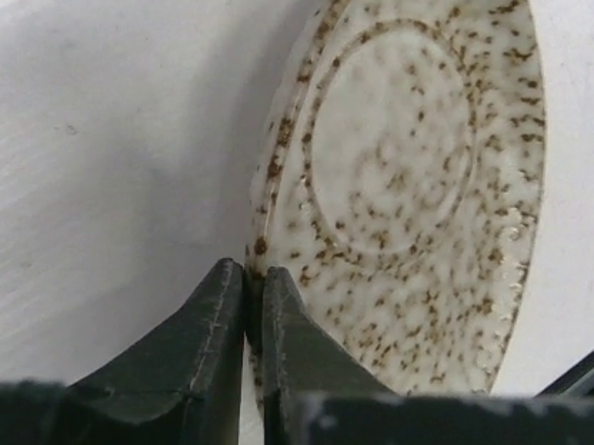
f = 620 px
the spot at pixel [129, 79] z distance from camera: 15 cm
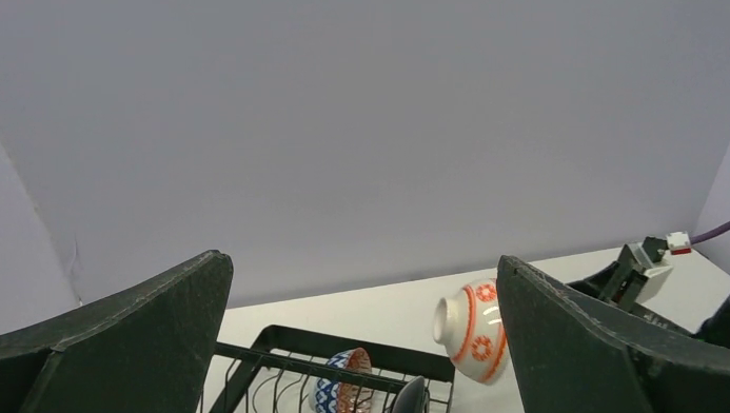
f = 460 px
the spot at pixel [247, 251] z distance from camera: 77 cm
